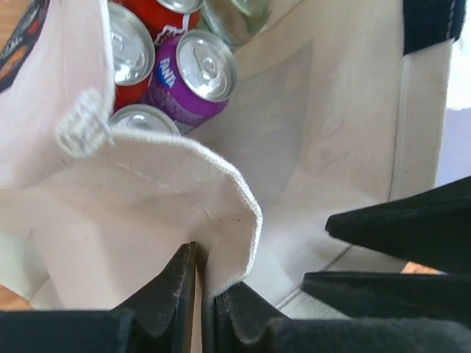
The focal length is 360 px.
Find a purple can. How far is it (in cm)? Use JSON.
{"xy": [193, 81], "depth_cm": 25.0}
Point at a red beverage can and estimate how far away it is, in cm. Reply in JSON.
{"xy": [168, 13], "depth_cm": 25.0}
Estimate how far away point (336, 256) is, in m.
0.170
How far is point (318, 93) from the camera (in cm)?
25.9
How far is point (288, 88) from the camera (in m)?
0.292
